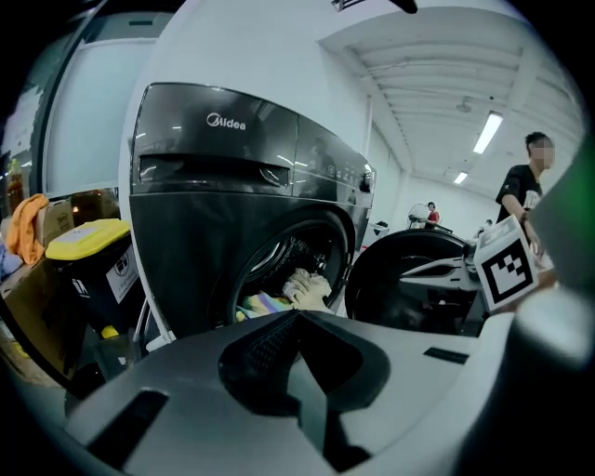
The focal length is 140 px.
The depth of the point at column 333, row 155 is 23.1 cm.
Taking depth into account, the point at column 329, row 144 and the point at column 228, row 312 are 35.8 cm apart.
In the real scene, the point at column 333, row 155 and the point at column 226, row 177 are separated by 19.3 cm, point to point.
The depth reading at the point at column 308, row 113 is 91.5 cm.
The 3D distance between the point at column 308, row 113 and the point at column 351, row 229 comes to 114.3 cm.
